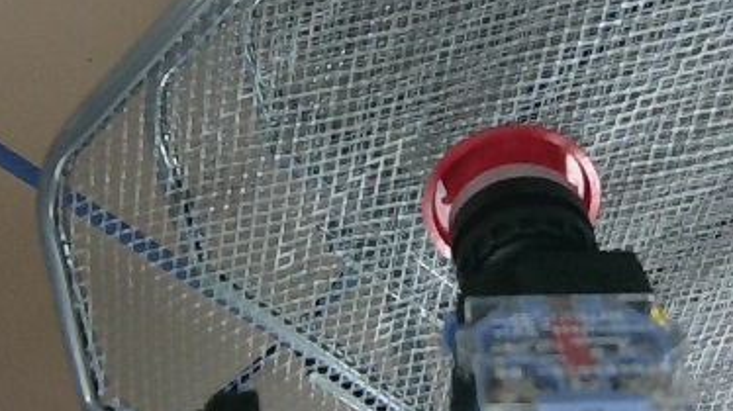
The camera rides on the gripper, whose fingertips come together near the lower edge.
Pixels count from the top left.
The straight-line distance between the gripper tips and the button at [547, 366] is 1.0 centimetres.
